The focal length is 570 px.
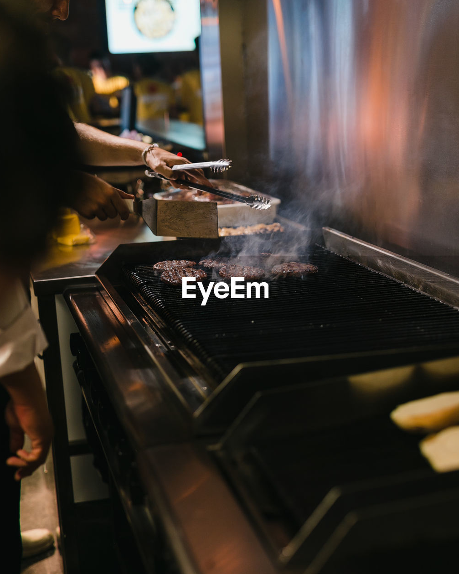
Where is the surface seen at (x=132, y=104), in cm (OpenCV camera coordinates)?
(-87, -163, 511)

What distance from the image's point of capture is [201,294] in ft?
5.56

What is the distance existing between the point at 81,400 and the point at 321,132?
1560 millimetres

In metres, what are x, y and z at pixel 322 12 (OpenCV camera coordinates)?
(0.40, -1.18, 2.45)

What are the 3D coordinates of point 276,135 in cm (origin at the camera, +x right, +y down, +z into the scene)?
(25, -80, 302)

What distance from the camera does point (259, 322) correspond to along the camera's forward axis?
142cm

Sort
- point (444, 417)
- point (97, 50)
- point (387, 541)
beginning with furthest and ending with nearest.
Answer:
1. point (97, 50)
2. point (444, 417)
3. point (387, 541)

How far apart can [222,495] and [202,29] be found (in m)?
3.06

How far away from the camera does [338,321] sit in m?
1.40

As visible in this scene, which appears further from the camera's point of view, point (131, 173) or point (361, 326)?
point (131, 173)

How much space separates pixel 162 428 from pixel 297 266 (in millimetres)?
977

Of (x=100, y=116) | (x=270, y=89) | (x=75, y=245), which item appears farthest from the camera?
(x=100, y=116)

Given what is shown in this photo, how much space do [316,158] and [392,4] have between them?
2.70ft

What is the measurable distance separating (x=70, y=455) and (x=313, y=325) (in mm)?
1179

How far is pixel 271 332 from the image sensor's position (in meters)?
1.33

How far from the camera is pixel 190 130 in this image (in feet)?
19.7

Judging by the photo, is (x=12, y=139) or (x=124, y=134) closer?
(x=12, y=139)

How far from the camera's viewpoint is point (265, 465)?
0.84m

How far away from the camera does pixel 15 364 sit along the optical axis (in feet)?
3.76

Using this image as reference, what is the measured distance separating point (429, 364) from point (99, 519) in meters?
1.56

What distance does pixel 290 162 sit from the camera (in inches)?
115

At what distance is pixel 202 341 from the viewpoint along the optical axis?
128 centimetres

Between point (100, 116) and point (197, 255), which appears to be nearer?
point (197, 255)
